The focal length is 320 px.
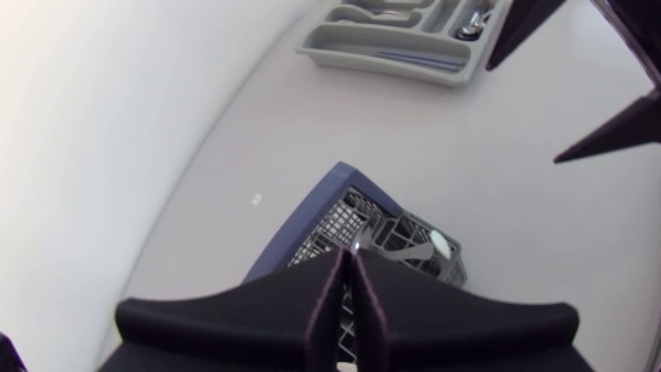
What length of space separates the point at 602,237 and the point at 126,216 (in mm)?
839

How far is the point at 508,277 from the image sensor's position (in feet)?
1.01

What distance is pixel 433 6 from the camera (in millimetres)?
506

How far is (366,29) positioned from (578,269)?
0.52 m

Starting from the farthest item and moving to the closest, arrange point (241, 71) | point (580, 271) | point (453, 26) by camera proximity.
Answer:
point (241, 71) → point (453, 26) → point (580, 271)

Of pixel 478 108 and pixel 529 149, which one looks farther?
pixel 478 108

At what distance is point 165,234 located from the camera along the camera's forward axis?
0.63m

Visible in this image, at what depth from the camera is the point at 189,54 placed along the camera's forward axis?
0.63 meters

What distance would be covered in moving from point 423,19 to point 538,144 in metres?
0.30

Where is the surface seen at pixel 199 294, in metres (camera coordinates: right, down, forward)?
(-0.230, 0.190, 0.508)

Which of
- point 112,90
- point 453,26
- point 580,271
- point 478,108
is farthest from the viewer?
point 112,90

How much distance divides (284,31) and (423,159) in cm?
60.0

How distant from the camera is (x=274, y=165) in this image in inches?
22.08

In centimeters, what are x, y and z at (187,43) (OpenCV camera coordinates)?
(-32.3, -31.4, 62.0)

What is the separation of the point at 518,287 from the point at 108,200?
741mm

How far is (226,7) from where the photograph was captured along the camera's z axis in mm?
659

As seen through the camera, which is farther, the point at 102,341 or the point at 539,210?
the point at 102,341

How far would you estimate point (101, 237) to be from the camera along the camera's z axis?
574 mm

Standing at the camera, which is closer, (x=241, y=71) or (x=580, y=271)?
(x=580, y=271)

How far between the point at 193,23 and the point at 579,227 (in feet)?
2.61

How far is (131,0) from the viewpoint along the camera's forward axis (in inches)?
19.00

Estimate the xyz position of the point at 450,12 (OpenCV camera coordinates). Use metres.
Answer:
(0.225, -0.330, 0.517)

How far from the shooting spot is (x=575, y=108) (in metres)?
0.34
